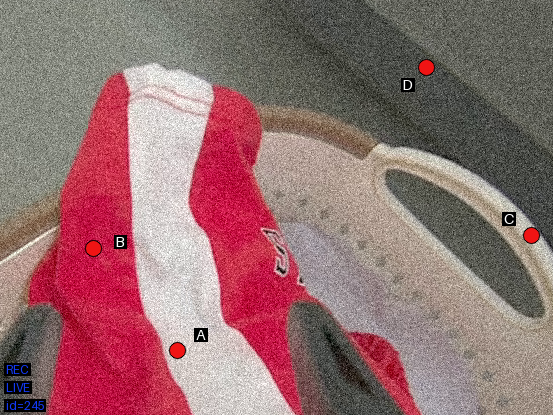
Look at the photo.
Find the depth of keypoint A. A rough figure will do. 234 millimeters.
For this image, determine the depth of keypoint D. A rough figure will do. 421 millimeters.
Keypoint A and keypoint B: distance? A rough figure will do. 58 millimeters.
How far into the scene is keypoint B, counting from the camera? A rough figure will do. 240 millimeters.
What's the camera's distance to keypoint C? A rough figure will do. 261 millimeters.
